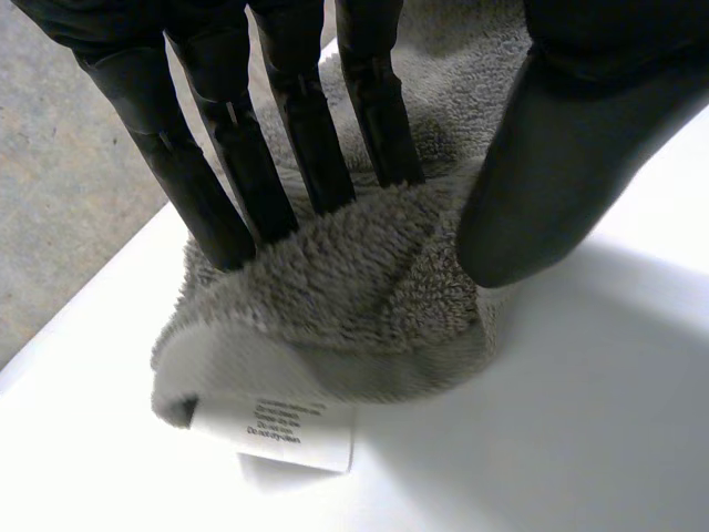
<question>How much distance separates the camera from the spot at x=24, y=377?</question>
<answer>roughly 436 millimeters</answer>
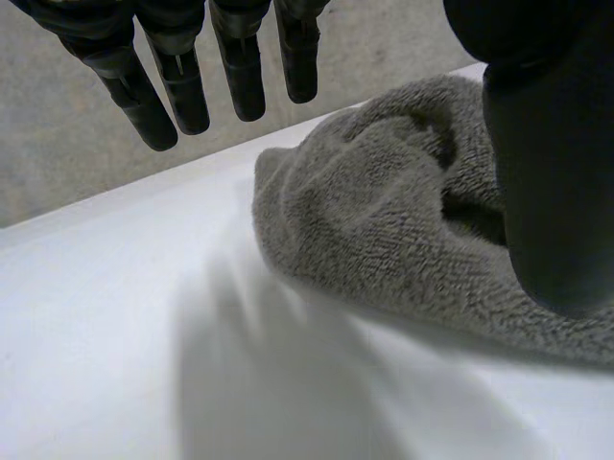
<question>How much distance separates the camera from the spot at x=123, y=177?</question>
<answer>roughly 642 millimeters</answer>
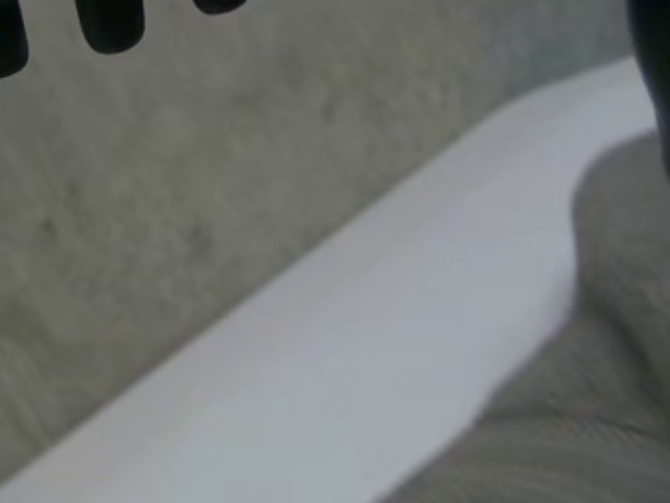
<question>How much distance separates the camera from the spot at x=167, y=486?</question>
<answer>roughly 412 millimeters</answer>
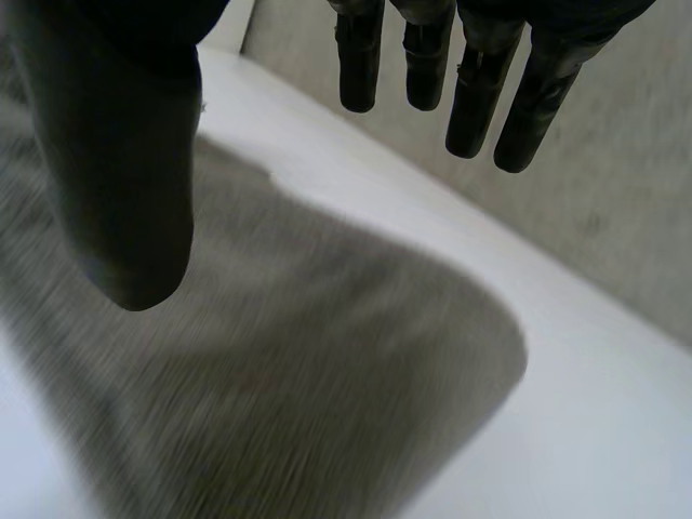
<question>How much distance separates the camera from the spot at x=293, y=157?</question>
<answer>roughly 502 millimeters</answer>
